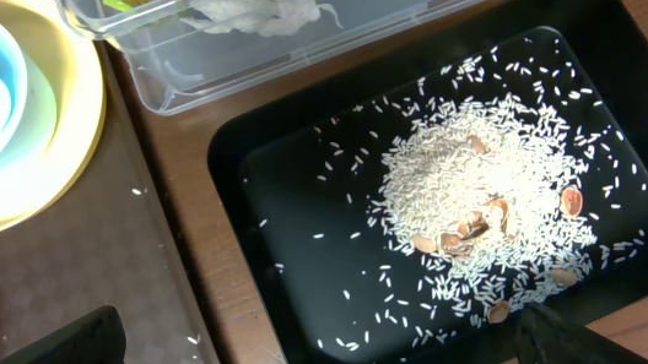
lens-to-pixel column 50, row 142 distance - 27 cm
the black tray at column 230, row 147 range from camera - 26 cm
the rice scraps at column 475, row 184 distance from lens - 26 cm
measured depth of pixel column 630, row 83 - 26 cm
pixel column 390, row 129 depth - 27 cm
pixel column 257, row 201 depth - 27 cm
